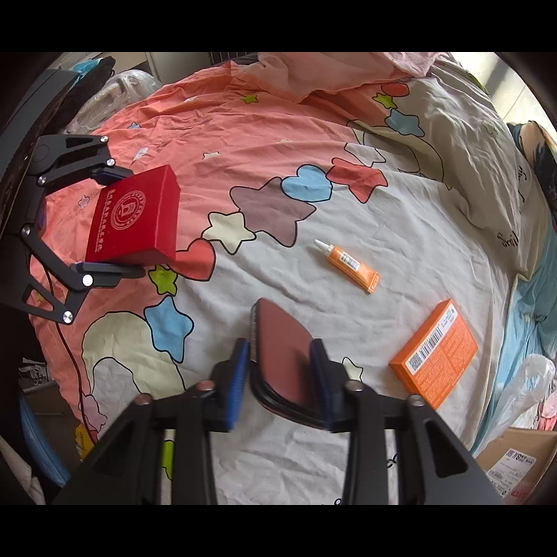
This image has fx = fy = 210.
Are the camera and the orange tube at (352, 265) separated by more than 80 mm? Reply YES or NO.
YES
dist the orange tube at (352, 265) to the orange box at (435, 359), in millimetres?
126 mm
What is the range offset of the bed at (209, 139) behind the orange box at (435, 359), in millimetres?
80 mm
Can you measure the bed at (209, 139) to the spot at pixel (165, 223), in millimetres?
208 mm
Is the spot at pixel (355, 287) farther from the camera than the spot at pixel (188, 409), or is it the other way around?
the spot at pixel (355, 287)
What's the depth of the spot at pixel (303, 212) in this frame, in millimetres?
215 mm
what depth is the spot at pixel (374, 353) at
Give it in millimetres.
181 mm
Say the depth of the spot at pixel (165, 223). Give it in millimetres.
121 mm
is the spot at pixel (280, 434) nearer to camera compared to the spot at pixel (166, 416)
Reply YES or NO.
NO
